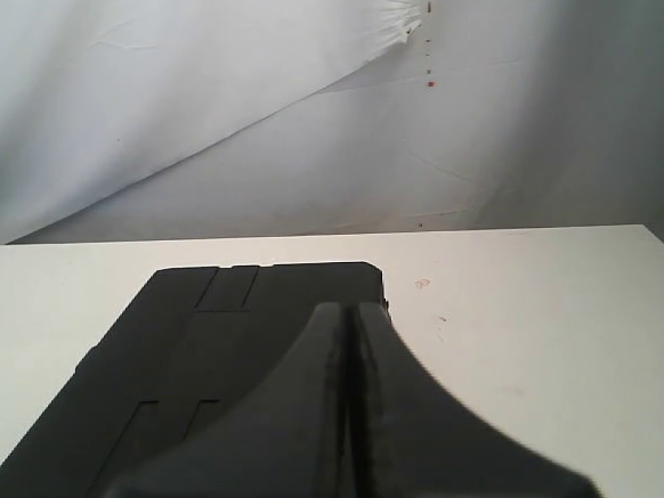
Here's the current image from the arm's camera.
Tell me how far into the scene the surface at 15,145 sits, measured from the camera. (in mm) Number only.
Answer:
953
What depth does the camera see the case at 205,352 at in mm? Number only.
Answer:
405
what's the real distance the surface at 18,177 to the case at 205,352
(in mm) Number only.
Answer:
755
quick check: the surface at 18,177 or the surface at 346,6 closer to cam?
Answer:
surface at 346,6
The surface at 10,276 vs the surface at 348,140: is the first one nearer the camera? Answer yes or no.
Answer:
yes
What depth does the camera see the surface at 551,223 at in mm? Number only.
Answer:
979
